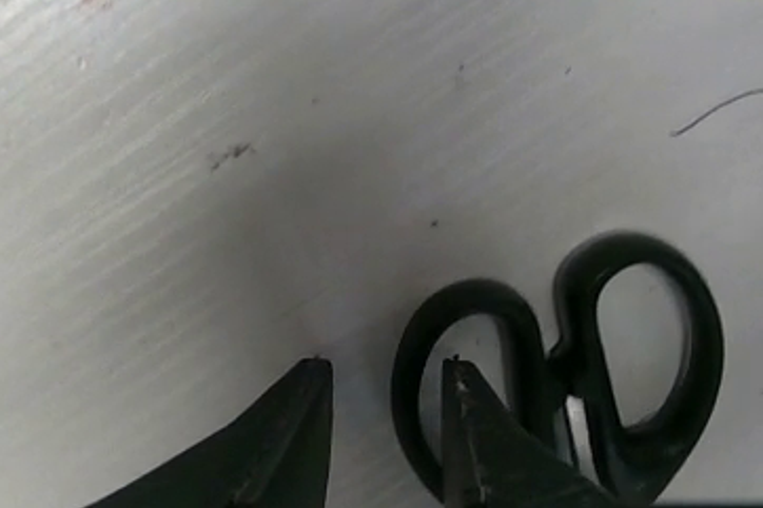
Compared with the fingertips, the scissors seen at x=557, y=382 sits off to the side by 33 millimetres to the right.
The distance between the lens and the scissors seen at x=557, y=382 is 158 millimetres.
